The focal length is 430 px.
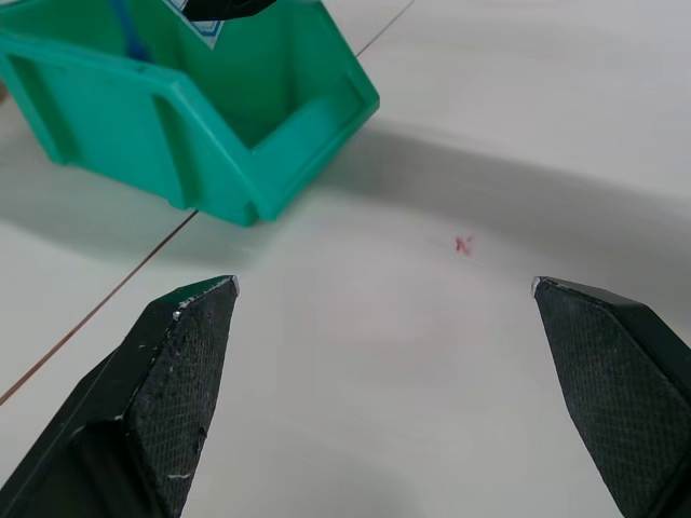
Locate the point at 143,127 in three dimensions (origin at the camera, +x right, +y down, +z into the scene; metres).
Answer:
(-0.088, -0.058, 0.184)

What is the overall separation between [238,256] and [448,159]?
13.6 centimetres

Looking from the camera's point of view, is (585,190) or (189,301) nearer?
(189,301)

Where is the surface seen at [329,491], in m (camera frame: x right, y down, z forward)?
(-0.004, 0.065, 0.119)

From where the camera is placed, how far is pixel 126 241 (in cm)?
20.4

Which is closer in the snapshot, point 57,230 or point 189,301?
point 189,301

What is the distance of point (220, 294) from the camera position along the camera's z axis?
9.2 cm

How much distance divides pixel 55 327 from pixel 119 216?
67 mm

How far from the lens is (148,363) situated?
0.062 meters

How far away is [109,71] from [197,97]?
4.1cm

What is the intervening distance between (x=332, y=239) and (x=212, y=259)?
0.057 m

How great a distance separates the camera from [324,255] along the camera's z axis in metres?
0.199

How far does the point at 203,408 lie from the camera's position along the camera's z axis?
0.077 meters

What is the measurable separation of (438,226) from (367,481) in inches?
5.02

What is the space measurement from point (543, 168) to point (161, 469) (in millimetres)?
248

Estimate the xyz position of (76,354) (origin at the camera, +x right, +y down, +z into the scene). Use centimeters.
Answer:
(-10.3, 3.6, 16.2)

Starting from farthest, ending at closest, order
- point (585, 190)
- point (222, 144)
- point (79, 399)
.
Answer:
point (585, 190) > point (222, 144) > point (79, 399)

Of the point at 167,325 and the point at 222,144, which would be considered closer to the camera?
the point at 167,325

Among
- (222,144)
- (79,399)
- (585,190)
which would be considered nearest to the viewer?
(79,399)

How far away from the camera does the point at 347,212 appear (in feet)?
0.724

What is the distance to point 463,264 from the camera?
19.4 centimetres

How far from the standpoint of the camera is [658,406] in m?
0.062

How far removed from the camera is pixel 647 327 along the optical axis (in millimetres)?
70
